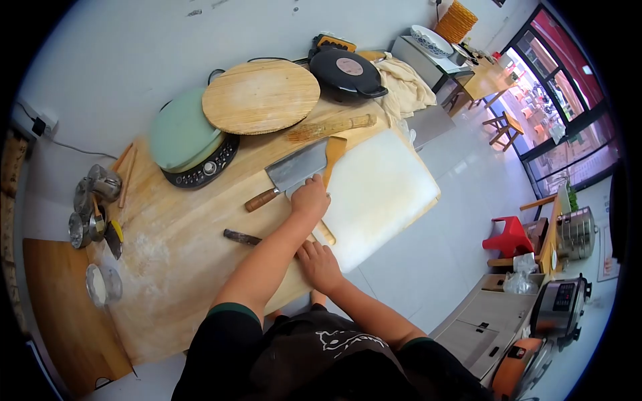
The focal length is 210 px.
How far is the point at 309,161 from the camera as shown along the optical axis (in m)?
0.606

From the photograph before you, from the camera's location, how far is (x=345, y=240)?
0.563 m

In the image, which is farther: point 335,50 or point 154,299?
point 335,50

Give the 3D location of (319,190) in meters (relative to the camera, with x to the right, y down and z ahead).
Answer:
(0.017, -0.047, 0.481)

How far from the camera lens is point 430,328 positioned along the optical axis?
4.113 ft

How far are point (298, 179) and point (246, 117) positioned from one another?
231 millimetres

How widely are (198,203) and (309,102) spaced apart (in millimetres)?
449

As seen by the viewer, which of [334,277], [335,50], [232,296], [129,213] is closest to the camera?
[232,296]

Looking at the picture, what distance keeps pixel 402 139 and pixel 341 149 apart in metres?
0.245

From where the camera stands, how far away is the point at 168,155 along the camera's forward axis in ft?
1.599

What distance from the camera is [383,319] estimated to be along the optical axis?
0.356 metres

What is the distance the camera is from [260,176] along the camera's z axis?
23.25 inches

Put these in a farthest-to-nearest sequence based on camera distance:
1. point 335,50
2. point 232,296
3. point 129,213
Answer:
point 335,50 → point 129,213 → point 232,296

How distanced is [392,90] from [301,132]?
0.443 m

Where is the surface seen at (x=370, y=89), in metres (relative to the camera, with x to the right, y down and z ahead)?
(0.203, -0.421, 0.608)

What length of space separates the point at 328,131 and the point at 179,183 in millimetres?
486

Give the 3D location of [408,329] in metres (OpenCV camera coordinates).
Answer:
(0.189, 0.237, 0.324)

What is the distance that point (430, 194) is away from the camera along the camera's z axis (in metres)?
0.605

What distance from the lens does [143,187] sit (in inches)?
21.27

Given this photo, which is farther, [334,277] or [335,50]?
[335,50]

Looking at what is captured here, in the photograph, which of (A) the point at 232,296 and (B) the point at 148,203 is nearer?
(A) the point at 232,296

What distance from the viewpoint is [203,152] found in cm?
49.6

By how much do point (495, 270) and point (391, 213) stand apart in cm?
168.1
